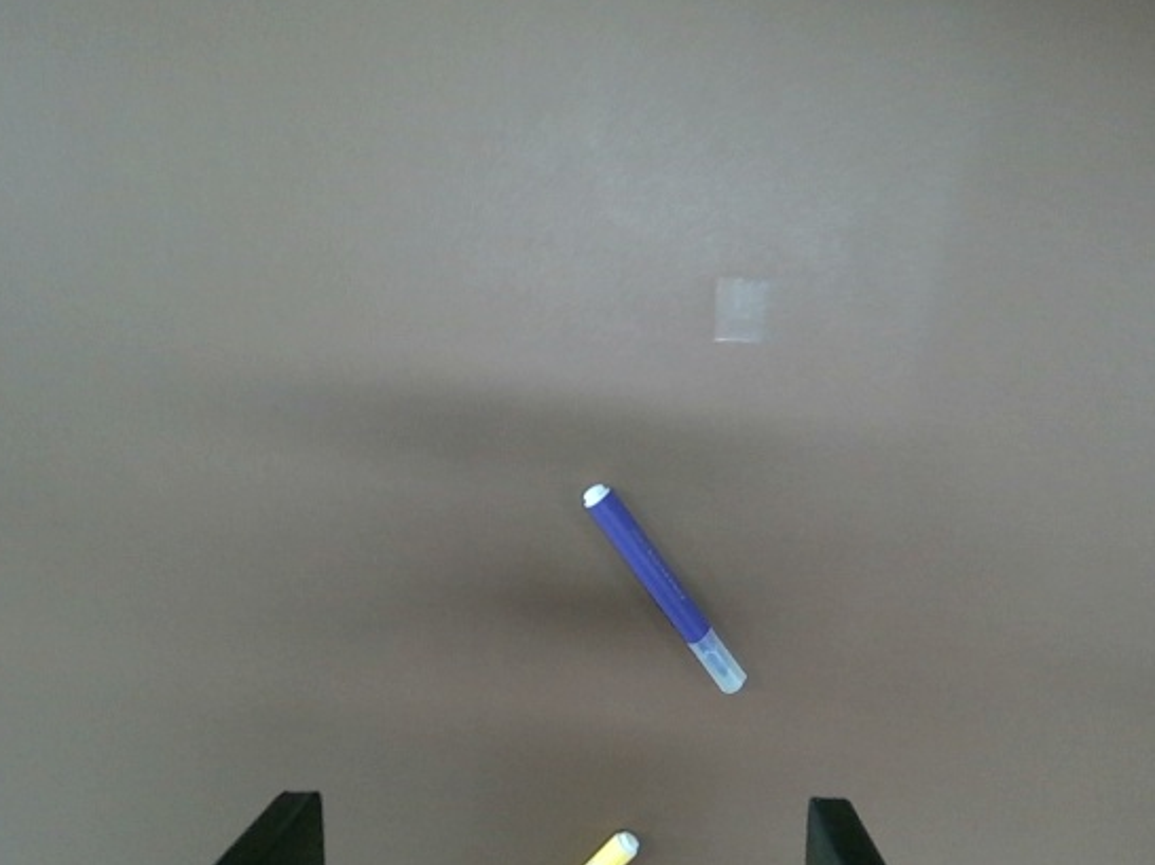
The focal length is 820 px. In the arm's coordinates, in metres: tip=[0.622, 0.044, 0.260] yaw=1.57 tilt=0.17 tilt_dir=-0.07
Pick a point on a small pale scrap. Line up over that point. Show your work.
Small pale scrap: pixel (743, 297)
Where the gripper would land: (605, 495)
Gap right in the image ≈ 0.068 m
Gap up in the image ≈ 0.097 m
Image right, in the arm's axes = (cos(yaw), sin(yaw)) = (cos(1.57), sin(1.57)) = (0.001, 1.000)
Image up, in the arm's axes = (-sin(yaw), cos(yaw)) = (-1.000, 0.001)
Move = gap right × image right + gap up × image up = 0.068 × (0.001, 1.000) + 0.097 × (-1.000, 0.001) = (-0.097, 0.068) m
Goal = tip + move = (0.622, 0.044) + (-0.097, 0.068) = (0.525, 0.112) m
Distance to move = √((-0.097)² + 0.068²) = 0.118 m
Already lined up (within 0.02 m)? 0.118 ≥ 0.02, so no
